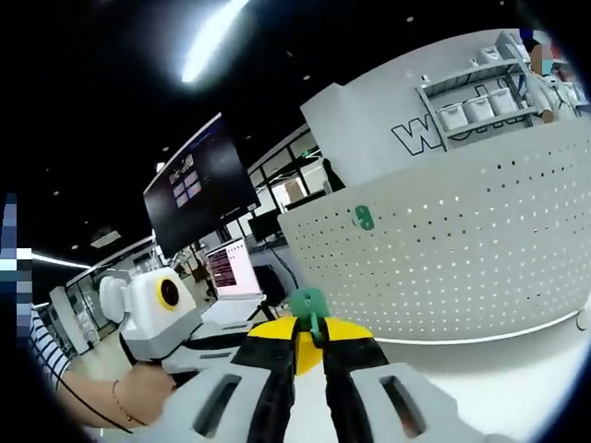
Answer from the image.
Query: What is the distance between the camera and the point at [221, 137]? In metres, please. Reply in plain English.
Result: The range from the camera to the point at [221, 137] is 0.538 m.
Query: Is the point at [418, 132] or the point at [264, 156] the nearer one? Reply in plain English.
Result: Of the point at [264, 156] and the point at [418, 132], the one nearer the lens is the point at [418, 132].
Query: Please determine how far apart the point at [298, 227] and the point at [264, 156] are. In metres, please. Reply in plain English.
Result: A string stretched from the point at [298, 227] to the point at [264, 156] would measure 4.446 m.
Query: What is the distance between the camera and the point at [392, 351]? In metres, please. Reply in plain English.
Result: The camera is separated from the point at [392, 351] by 0.348 m.
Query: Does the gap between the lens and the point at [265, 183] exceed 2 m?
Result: Yes.
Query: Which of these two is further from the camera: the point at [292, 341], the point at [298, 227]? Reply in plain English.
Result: Between the point at [292, 341] and the point at [298, 227], the object deeper in the scene is the point at [298, 227].
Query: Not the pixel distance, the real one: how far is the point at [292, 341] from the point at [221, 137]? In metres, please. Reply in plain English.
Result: distance from the point at [292, 341] to the point at [221, 137] is roughly 0.631 m
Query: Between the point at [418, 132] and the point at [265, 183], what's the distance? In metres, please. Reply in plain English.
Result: Measured in 3D, the distance from the point at [418, 132] to the point at [265, 183] is 3.642 m.
